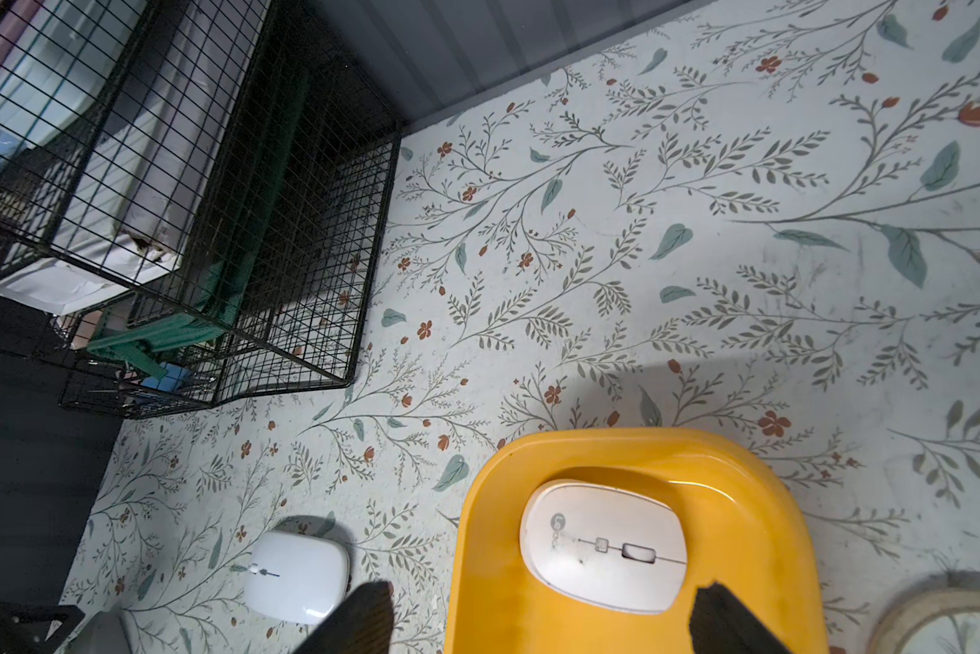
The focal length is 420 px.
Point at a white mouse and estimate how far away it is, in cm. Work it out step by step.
Pixel: (602, 538)
Edge pixels: (521, 525), (686, 566)
Size in pixels = √((686 - 521)² + (566 - 525)²) = 170 px
Actual size ≈ 9.2 cm
Depth = focal length · actual size / size in pixels = 420 · 9.2 / 170 = 22.7 cm
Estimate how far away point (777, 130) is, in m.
0.29
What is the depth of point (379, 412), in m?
0.37
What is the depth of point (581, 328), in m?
0.31
